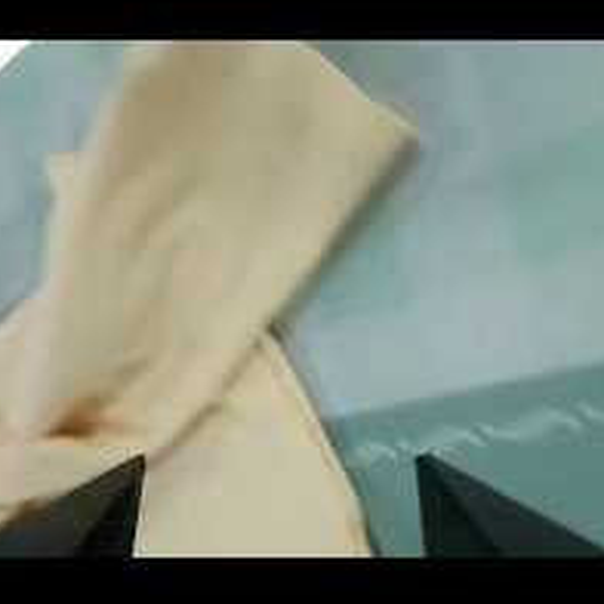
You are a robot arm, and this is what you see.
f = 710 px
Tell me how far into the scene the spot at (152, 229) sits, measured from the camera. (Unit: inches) 12.5 inches
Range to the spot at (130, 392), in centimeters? 34.4 centimeters
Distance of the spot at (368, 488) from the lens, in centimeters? 29.5 centimeters
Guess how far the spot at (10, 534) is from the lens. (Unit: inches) 5.3 inches
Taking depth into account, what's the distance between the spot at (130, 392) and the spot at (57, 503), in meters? 0.194 meters
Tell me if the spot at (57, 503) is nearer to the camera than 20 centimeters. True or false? True
